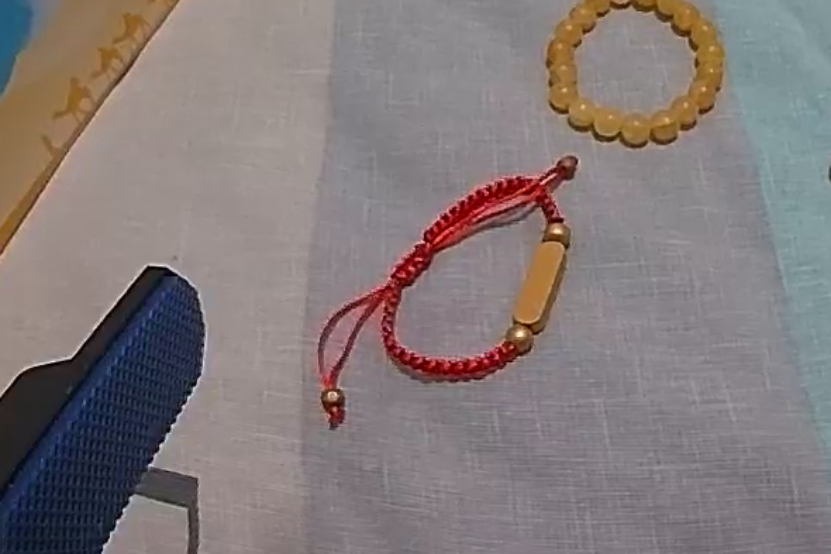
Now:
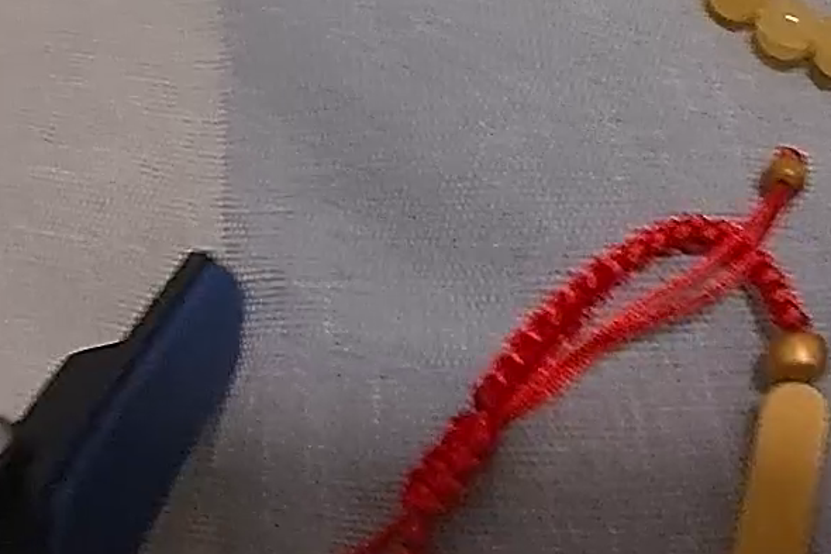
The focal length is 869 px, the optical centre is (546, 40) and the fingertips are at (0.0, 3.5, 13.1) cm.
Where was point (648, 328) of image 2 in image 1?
[499, 220]
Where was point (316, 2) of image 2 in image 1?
[369, 87]
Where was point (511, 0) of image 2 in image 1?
[457, 93]
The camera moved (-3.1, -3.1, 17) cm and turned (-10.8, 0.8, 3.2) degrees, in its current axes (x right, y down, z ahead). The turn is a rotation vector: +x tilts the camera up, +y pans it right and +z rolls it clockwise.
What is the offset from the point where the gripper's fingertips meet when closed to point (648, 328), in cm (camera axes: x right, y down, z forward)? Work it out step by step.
In image 1: (499, 220)
Lens distortion: small
Without the rotation = (499, 220) rotated by (10.8, -0.8, -3.2) degrees = (493, 56)
Disparity in y = 56 - 328 = -272 px
Pixels from centre = 56 - 40 = 16 px
Depth = (focal length * move down - pixels from centre * move ahead) / disparity = (869 * (-3.1) - 16 * 17) / (-272) = (-2693.9 - 272) / (-272) = -2965.9 / (-272) = 10.9 cm
Right of the camera ~ 1.3 cm
Down from the camera ~ 3.8 cm
From the fingertips = (right, down, depth) - fingertips = (1.3, 3.8, 10.9) - (0.0, 3.5, 13.1) = (1.3, 0.3, -2.2) cm
Between the fingers? yes
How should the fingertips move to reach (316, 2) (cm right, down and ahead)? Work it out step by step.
In image 1: (369, 87)
Lens distortion: small
Without the rotation = (369, 87) rotated by (10.8, -0.8, -3.2) degrees = (353, -67)
Disparity in y = -67 - 2 = -69 px
Pixels from centre = -67 - 40 = -107 px
Depth = (focal length * move down - pixels from centre * move ahead) / disparity = (869 * (-3.1) - (-107) * 17) / (-69) = (-2693.9 - (-1819)) / (-69) = -874.9 / (-69) = 12.7 cm
Right of the camera = (x - centre x) * depth / focal length = (316 - 546) * 12.7 / 869 = -3.4 cm
Down from the camera = (y - centre y) * depth / focal length = (2 - 40) * 12.7 / 869 = -0.6 cm
From the fingertips = (right, down, depth) - fingertips = (-3.4, -0.6, 12.7) - (0.0, 3.5, 13.1) = (-3.4, -4.1, -0.4) cm
Between the fingers? no
